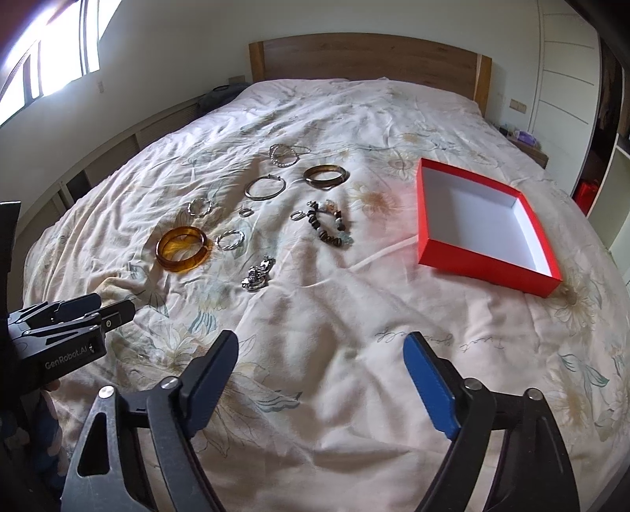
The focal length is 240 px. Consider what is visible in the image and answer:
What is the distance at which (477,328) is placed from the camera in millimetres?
197

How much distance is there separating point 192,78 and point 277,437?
2.270m

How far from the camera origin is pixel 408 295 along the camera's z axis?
0.773 ft

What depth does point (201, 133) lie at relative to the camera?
2.319 feet

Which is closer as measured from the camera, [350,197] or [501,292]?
[501,292]

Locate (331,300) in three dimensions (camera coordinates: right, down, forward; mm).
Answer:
(10, 31, 239)

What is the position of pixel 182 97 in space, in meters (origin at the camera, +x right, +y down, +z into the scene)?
(-1.098, -1.348, 1.323)

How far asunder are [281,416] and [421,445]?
0.109 meters

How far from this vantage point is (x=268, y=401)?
16.0 cm

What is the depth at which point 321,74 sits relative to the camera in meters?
1.408

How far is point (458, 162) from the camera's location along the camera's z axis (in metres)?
0.439

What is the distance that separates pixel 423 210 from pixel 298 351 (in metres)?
0.216

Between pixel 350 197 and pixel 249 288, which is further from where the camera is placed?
pixel 350 197

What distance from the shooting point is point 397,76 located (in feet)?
4.238

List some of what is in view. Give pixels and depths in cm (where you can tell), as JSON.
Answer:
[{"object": "amber bangle", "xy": [182, 248]}, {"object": "wooden headboard", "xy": [370, 59]}, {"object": "beaded bracelet", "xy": [330, 229]}, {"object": "brown bangle", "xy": [325, 176]}, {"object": "empty red box", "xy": [484, 258], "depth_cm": 21.5}, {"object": "large silver hoop", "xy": [265, 188]}]

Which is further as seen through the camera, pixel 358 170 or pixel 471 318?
pixel 358 170

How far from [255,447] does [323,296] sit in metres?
0.155

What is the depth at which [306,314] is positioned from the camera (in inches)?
8.79
